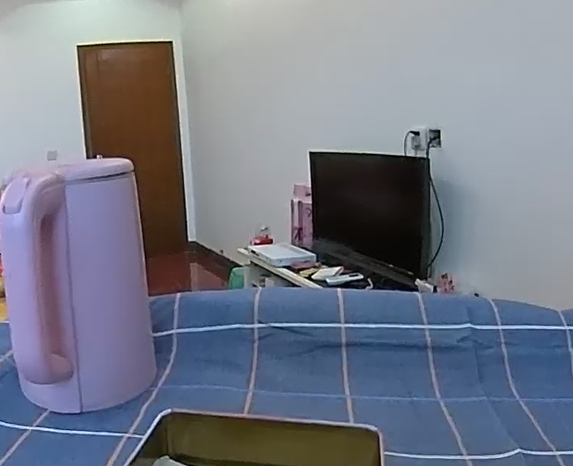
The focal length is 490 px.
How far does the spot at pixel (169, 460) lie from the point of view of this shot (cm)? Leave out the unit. 30.7
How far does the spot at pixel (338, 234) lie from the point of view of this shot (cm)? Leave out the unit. 221.9
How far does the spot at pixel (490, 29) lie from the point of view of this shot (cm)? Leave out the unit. 147.3
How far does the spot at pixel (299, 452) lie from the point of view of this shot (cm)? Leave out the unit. 30.3
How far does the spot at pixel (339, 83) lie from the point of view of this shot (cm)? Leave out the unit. 233.2
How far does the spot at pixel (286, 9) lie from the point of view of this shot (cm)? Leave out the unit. 263.8
